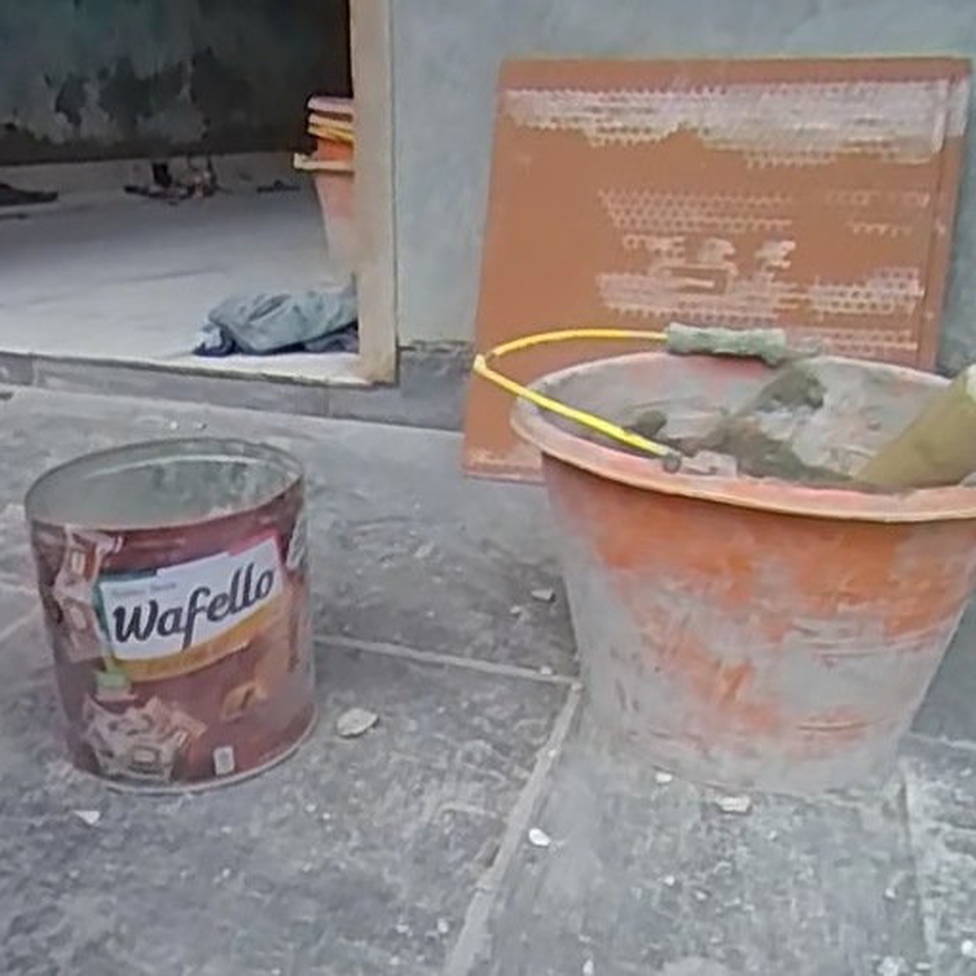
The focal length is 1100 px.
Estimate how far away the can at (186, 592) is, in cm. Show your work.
Endpoints: (168, 438), (168, 792)
Actual size ≈ 20.9 cm
Size in pixels = 792 - 438 = 354 px
Distance from the camera = focal length · actual size / size in pixels = 1100 · 20.9 / 354 = 64.9 cm
